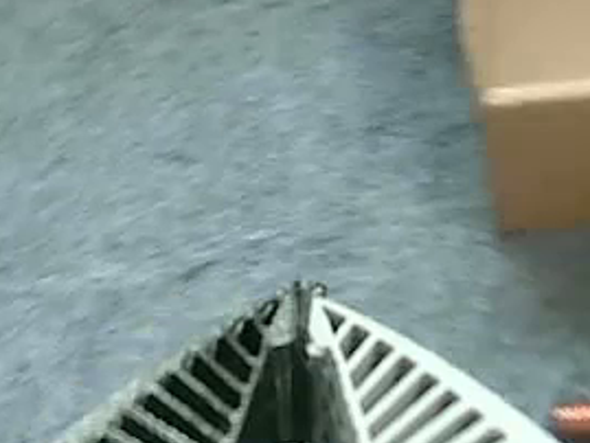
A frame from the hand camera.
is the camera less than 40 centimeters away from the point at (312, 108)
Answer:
Yes
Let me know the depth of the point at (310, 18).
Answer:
28.1 centimeters
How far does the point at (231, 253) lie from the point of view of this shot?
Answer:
24.5 centimeters
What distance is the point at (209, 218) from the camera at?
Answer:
25.2 centimeters
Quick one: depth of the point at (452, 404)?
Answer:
10.8 centimeters
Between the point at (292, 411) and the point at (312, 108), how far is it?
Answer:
15.0 centimeters
